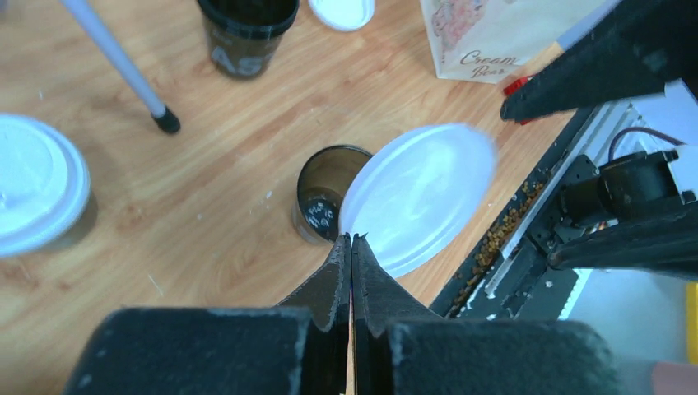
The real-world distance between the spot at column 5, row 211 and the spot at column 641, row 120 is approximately 35.3 inches.
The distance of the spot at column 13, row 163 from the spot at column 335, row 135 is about 11.0 inches.
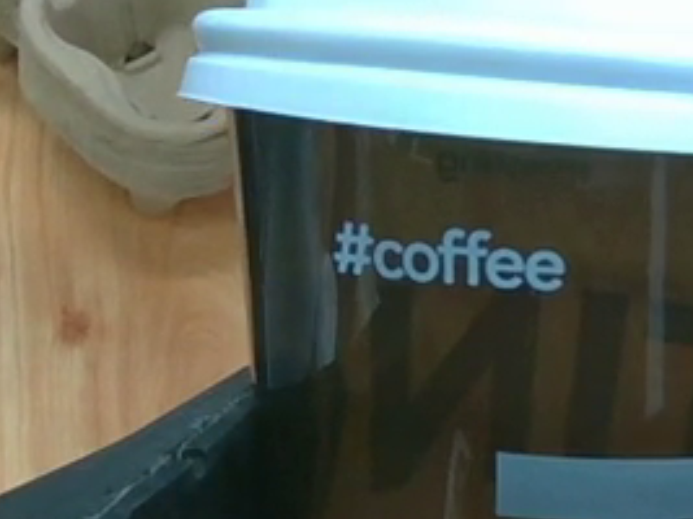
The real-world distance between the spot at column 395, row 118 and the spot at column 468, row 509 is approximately 1.5 inches.
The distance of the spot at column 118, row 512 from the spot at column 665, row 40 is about 2.4 inches.
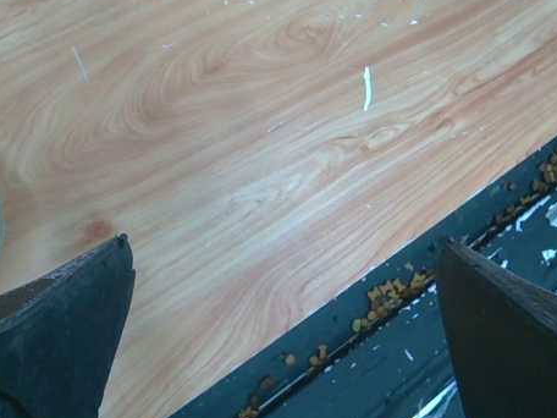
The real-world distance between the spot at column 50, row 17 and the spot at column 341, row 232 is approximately 9.1 inches.
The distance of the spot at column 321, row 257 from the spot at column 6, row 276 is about 7.5 inches.
